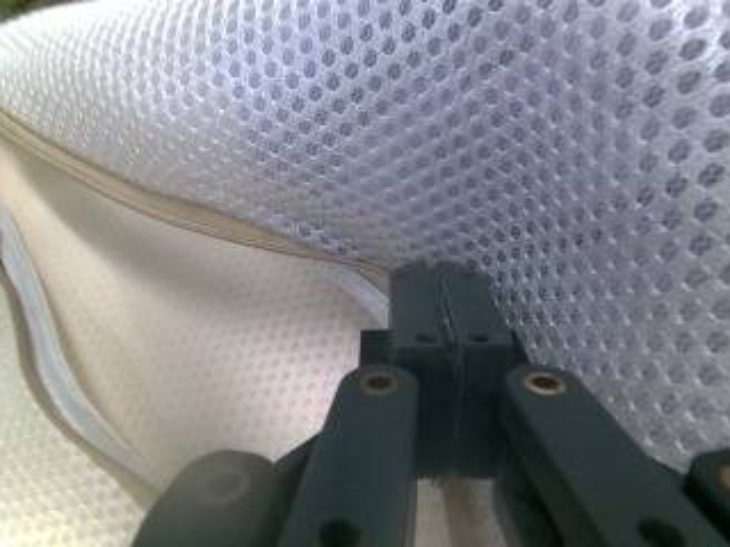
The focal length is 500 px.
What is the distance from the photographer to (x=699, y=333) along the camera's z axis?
71 millimetres

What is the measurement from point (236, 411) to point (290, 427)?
0.017 metres

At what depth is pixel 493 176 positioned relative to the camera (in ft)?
0.300

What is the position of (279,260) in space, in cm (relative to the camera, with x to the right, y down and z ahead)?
(-2.6, -0.4, 15.2)

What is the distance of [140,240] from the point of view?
0.553ft

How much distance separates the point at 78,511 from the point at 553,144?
138mm

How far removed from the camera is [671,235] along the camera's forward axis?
7.1 cm

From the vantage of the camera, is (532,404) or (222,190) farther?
(222,190)

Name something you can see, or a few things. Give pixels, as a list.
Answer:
- zipper band [149, 199]

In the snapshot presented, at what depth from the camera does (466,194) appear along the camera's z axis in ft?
0.313

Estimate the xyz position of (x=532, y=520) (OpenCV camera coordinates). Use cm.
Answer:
(2.2, 3.3, 6.4)

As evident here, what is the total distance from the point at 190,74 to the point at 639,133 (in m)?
0.115

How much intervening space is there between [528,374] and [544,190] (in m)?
0.033

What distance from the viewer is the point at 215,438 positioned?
0.120 metres

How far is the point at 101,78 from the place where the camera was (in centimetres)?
15.5

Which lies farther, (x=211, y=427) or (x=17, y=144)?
(x=17, y=144)

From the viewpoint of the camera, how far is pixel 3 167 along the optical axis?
7.70 inches
